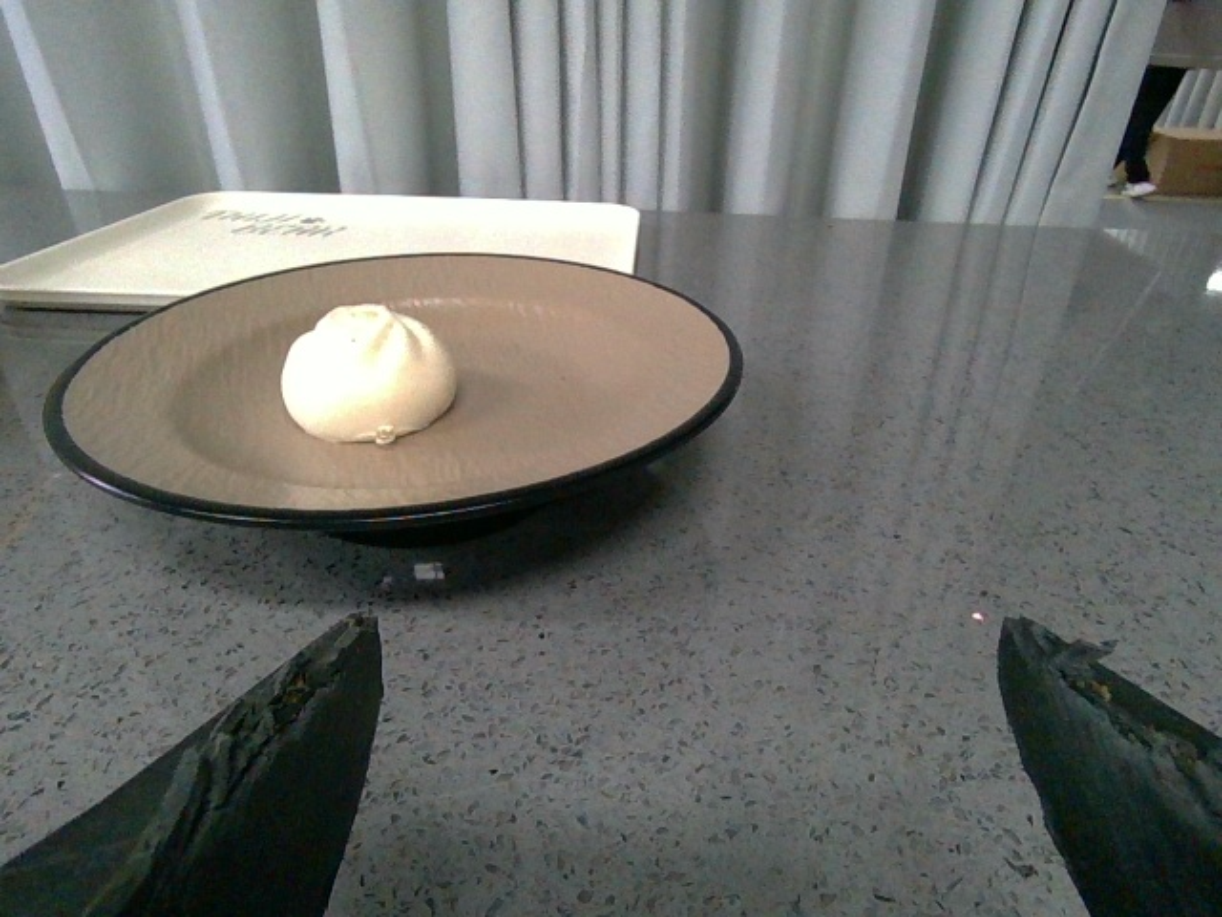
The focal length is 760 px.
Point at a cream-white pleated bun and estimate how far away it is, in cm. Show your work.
Location: (367, 377)
Edges: (283, 374), (455, 374)
Apparent size = 455 - 283 = 172 px
Physical size ≈ 5.6 cm
Depth = focal length · physical size / apparent size = 760 · 5.6 / 172 = 24.7 cm
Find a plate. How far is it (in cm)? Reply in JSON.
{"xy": [592, 367], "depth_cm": 30.2}
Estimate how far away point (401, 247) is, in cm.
55.2
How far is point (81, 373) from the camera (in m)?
0.237
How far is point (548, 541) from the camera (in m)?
0.248
